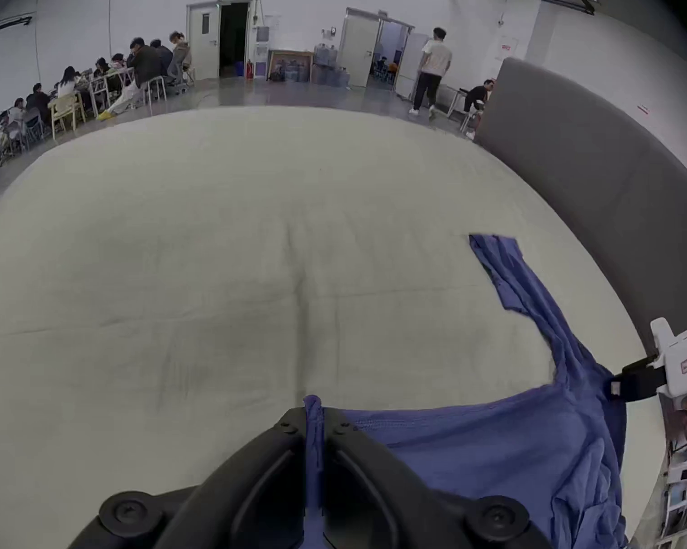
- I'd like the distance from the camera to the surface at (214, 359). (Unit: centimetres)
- Depth: 19.3 centimetres.
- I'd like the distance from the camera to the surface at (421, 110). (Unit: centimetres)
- Depth: 474.0 centimetres.
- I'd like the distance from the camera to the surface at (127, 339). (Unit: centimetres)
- Depth: 18.0 centimetres.
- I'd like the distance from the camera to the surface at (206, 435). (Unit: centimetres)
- Depth: 15.0 centimetres.
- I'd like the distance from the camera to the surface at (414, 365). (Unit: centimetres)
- Depth: 23.2 centimetres.
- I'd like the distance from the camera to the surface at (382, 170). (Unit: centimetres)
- Depth: 51.0 centimetres.
